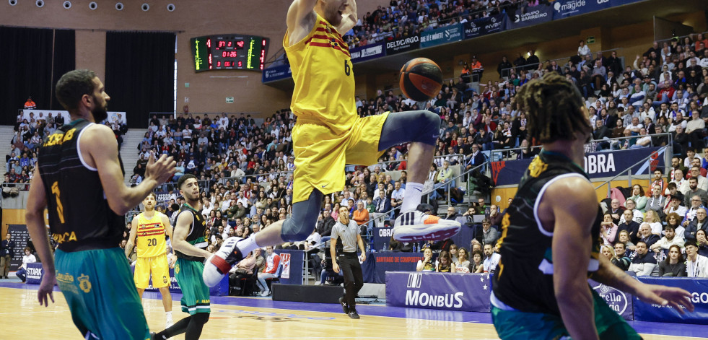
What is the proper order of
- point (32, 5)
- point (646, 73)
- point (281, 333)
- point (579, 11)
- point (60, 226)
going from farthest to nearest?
1. point (32, 5)
2. point (579, 11)
3. point (646, 73)
4. point (281, 333)
5. point (60, 226)

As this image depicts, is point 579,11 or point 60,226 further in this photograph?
point 579,11

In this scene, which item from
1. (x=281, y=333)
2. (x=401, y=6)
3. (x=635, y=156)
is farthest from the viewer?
(x=401, y=6)

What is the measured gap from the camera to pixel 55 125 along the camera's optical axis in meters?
31.2

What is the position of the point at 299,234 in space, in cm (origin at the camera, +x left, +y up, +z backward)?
(38, -45, -488)

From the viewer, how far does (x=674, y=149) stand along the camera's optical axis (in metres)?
14.1

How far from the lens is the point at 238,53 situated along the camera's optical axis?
33906 millimetres

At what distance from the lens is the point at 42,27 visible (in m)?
33.9

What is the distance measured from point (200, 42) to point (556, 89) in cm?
3288

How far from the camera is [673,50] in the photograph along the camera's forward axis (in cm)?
1767

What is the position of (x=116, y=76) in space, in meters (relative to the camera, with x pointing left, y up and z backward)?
(11.67, 4.61, -34.25)

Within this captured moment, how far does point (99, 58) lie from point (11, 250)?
11134mm

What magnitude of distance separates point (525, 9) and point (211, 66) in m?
17.5

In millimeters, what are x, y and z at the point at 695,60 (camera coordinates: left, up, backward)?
(-7953, 2556, -16234)

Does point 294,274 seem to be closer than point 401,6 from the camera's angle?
Yes

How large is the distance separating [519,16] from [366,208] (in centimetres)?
889

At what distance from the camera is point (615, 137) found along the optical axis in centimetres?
1559

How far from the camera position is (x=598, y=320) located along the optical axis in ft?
9.53

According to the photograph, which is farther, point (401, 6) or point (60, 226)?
point (401, 6)

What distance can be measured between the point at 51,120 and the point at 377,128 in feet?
97.9

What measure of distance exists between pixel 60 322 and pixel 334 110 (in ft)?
27.9

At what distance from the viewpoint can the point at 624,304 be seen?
10.8 metres

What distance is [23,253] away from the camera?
88.9 feet
